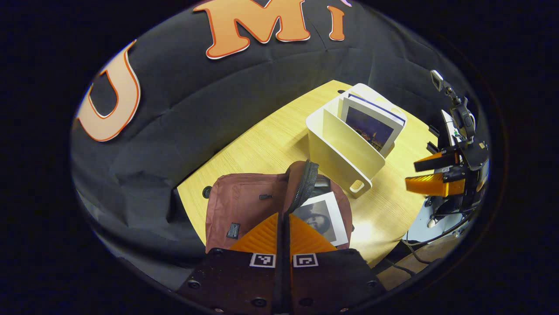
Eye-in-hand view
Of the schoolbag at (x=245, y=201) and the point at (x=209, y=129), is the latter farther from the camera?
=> yes
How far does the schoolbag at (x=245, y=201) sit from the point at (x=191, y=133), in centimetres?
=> 26.5 cm
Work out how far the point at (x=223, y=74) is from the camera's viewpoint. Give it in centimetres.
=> 27.3 cm
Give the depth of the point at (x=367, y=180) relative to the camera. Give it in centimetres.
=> 24.3 cm
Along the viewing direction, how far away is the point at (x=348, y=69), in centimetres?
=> 64.5 cm
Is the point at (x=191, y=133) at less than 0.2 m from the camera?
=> no
